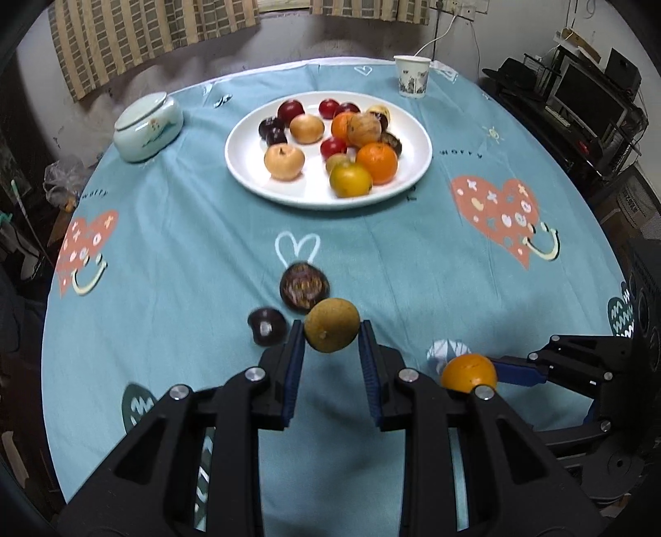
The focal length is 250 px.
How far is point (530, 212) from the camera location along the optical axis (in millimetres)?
263

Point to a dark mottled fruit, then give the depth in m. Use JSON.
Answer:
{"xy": [305, 287], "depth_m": 0.199}

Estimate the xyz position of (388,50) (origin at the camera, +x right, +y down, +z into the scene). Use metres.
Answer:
(0.257, -0.936, 0.808)

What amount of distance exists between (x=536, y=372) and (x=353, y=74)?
0.583 m

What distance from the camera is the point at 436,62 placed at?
0.500 m

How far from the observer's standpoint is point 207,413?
0.063m

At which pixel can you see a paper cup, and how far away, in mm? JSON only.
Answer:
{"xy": [411, 75], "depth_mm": 356}

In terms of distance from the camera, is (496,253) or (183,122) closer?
(496,253)

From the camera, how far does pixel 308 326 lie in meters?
0.114

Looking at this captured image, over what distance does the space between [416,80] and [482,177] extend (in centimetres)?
23.7

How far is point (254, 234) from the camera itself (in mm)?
241

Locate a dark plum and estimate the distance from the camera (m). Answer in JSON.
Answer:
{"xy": [267, 325], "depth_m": 0.181}

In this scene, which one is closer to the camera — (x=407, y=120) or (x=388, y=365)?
(x=388, y=365)

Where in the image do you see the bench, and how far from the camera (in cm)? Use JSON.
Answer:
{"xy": [186, 248], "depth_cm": 23.4}

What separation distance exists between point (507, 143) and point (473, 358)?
1.308 feet

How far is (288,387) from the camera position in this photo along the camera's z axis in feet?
0.249

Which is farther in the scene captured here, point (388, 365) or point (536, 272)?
point (536, 272)

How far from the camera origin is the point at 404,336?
7.74 inches

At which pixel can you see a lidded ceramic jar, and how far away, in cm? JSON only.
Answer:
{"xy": [148, 126], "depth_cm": 27.6}

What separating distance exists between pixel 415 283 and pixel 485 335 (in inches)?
3.34

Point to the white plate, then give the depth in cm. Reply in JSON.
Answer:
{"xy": [248, 153], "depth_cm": 29.1}

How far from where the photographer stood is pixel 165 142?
320 millimetres

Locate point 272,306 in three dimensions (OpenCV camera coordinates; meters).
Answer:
(-0.048, 0.037, 0.207)
